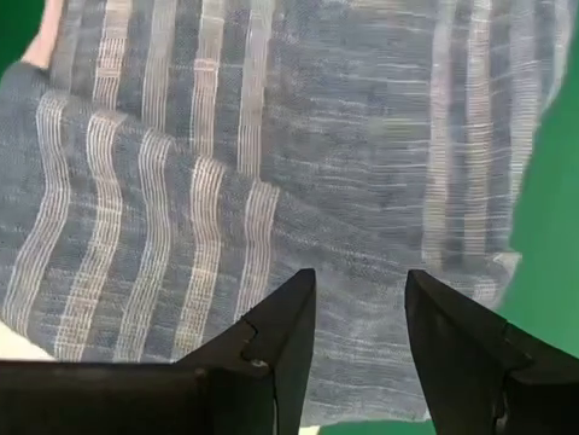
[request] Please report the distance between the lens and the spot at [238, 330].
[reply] Around 7.0 centimeters.
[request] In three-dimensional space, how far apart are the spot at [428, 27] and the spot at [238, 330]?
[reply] Around 19.8 centimeters.
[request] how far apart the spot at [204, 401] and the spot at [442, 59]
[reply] Around 21.2 centimeters.
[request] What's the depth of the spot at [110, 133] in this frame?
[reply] Around 17.3 centimeters.
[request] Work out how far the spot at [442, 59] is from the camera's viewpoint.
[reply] Around 20.1 centimeters.
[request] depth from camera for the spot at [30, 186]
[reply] Around 17.4 centimeters.
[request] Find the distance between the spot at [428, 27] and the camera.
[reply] Around 20.3 centimeters.
